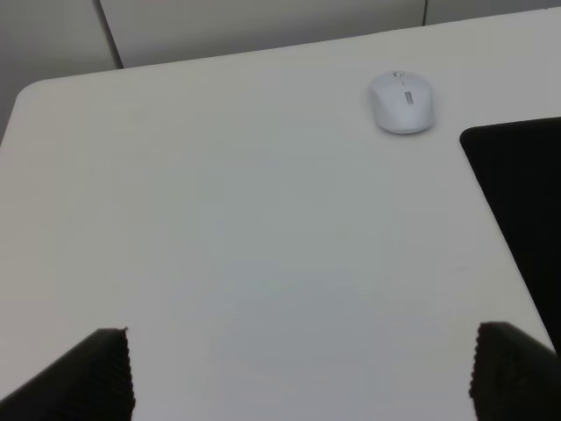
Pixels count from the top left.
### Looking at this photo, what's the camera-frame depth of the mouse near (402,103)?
55.7cm

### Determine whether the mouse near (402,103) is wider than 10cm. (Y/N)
N

